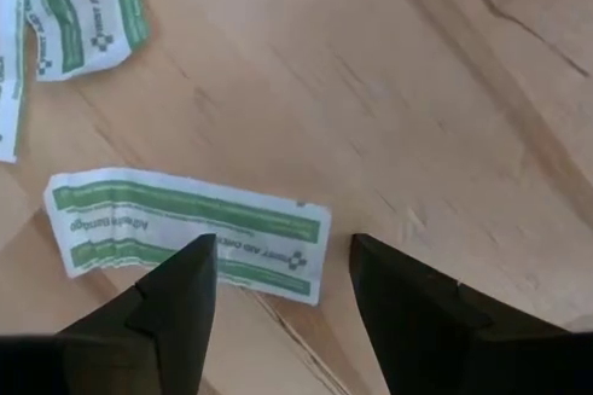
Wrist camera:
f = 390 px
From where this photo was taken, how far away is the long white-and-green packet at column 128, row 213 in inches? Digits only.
5.0

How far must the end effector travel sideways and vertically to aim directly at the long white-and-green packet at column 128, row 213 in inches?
2.0 to the left; 0.1 up

